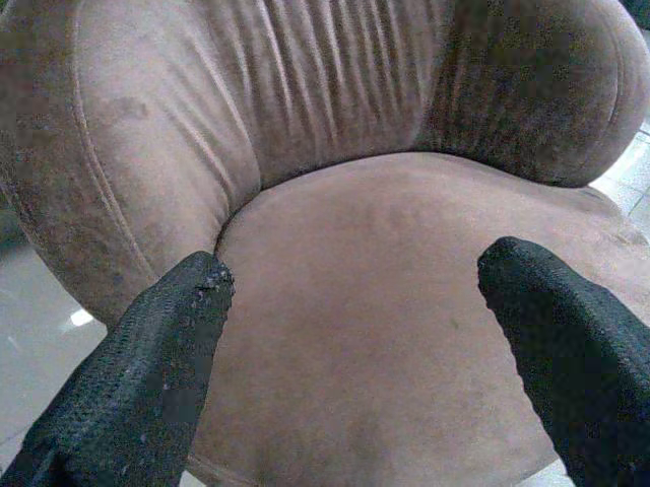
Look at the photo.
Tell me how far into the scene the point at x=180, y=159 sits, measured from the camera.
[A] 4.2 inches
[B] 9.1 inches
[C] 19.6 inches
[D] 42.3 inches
C
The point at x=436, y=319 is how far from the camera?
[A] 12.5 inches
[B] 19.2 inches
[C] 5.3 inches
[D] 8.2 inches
B
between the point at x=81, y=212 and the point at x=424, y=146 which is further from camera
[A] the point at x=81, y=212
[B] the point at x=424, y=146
B
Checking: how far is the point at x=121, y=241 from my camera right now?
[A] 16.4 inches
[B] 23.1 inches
A
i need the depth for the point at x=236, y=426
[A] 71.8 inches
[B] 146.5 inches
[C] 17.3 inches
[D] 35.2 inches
C
